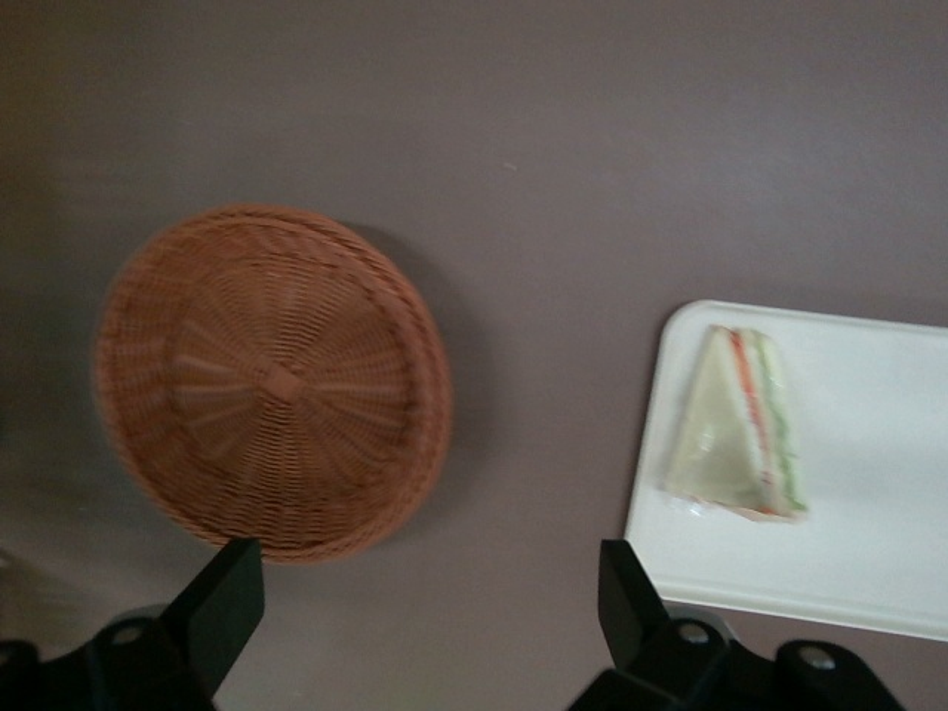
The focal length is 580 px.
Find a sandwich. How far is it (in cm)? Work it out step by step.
Position in the image: (739, 430)
Opposite edges: (730, 509), (777, 355)
Size in the image = √((777 - 730)² + (509 - 355)²) = 161 px
Physical size ≈ 13.3 cm
Distance = focal length × physical size / size in the image = 580 × 13.3 / 161 = 47.9 cm
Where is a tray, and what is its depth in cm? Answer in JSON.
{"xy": [873, 502], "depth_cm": 47.6}
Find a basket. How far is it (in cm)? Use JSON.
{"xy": [274, 382], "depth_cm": 49.4}
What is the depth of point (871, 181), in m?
0.43
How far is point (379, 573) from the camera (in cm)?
53.9
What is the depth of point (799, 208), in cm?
43.4
